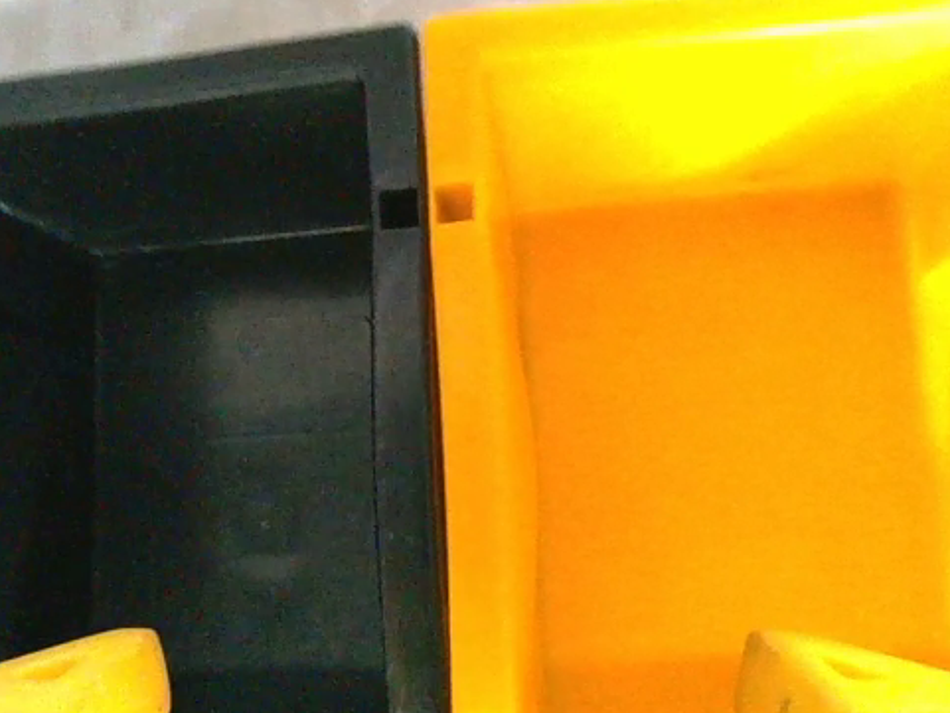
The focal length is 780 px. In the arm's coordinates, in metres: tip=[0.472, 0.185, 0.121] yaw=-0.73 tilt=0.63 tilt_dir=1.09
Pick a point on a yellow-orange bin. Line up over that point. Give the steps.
Yellow-orange bin: pixel (757, 230)
Going straight down, the gripper lands at: (484, 631)
Gap right in the picture ≈ 0.060 m
Gap up in the picture ≈ 0.087 m
Picture right, in the arm's axes = (cos(yaw), sin(yaw)) = (cos(-0.73), sin(-0.73)) = (0.745, -0.667)
Picture up, in the arm's axes = (-sin(yaw), cos(yaw)) = (0.667, 0.745)
Move = gap right × picture right + gap up × picture up = 0.060 × (0.745, -0.667) + 0.087 × (0.667, 0.745) = (0.103, 0.025) m
New position = tip + move = (0.472, 0.185) + (0.103, 0.025) = (0.575, 0.210) m
Length of the move = √(0.103² + 0.025²) = 0.106 m
Lined up before the move (within 0.02 m)? 0.106 ≥ 0.02, so no
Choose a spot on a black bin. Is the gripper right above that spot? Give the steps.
Black bin: pixel (125, 309)
Going straight down, the gripper lands at: (484, 631)
Gap right in the picture ≈ -0.111 m
Gap up in the picture ≈ 0.073 m
Picture right, in the arm's axes = (cos(yaw), sin(yaw)) = (cos(-0.73), sin(-0.73)) = (0.745, -0.667)
Picture up, in the arm's axes = (-sin(yaw), cos(yaw)) = (0.667, 0.745)
Move = gap right × picture right + gap up × picture up = -0.111 × (0.745, -0.667) + 0.073 × (0.667, 0.745) = (-0.034, 0.128) m
New position = tip + move = (0.472, 0.185) + (-0.034, 0.128) = (0.438, 0.313) m
Length of the move = √((-0.034)² + 0.128²) = 0.132 m
Lined up (within 0.02 m)? 0.132 ≥ 0.02, so no
